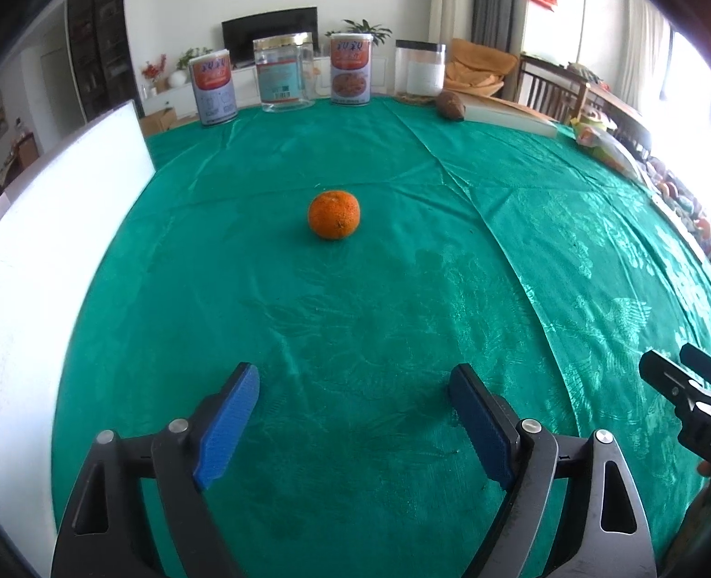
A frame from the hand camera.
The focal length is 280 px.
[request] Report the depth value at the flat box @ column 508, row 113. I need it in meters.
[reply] 0.339 meters from the camera.
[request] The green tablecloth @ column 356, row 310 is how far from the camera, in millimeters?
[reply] It's about 140 millimeters away.
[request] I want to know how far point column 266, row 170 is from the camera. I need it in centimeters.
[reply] Approximately 23.1 centimeters.
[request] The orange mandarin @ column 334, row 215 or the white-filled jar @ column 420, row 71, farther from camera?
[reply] It's the white-filled jar.
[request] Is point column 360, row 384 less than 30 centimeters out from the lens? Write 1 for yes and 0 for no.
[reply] 1
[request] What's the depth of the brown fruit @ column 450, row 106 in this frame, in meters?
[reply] Looks like 0.322 meters.
